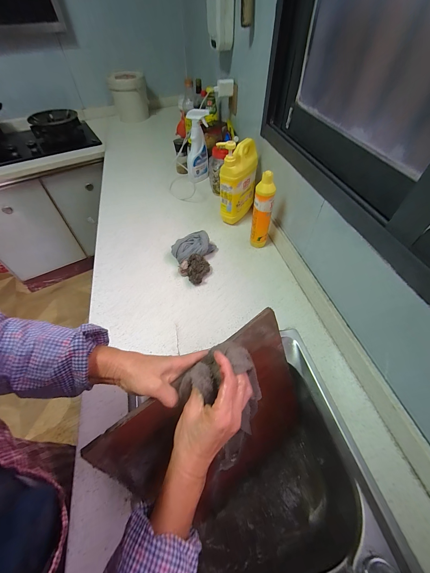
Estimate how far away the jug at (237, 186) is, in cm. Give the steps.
Opposite edges: (232, 141), (237, 223)
Real span ≈ 27.8 cm
Span in pixels = √((237 - 232)² + (223 - 141)²) = 82 px
Focal length ≈ 230 px
Depth = focal length · real span / span in pixels = 230 · 27.8 / 82 = 78.0 cm
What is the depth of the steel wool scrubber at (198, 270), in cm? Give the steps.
Opposite edges: (196, 254), (196, 285)
Real span ≈ 9.3 cm
Span in pixels = 285 - 254 = 31 px
Depth = focal length · real span / span in pixels = 230 · 9.3 / 31 = 69.0 cm
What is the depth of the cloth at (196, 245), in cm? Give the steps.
Opposite edges: (173, 256), (210, 239)
Real span ≈ 12.8 cm
Span in pixels = √((210 - 173)² + (256 - 239)²) = 41 px
Depth = focal length · real span / span in pixels = 230 · 12.8 / 41 = 71.8 cm
